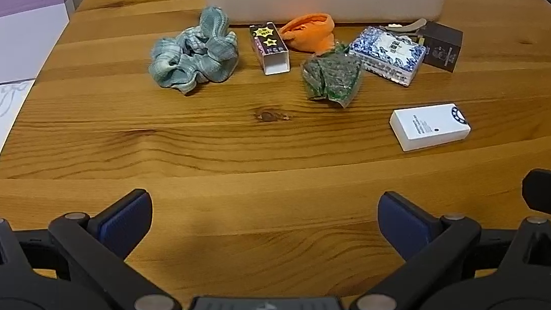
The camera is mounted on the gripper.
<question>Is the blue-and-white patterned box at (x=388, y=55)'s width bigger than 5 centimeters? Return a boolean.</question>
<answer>true</answer>
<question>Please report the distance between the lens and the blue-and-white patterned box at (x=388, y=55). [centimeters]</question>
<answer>32.4 centimeters, roughly.</answer>
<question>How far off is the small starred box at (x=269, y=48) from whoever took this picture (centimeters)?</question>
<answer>About 33.0 centimeters from the camera.</answer>
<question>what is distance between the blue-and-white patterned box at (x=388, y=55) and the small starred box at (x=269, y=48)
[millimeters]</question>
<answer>About 105 millimeters apart.</answer>
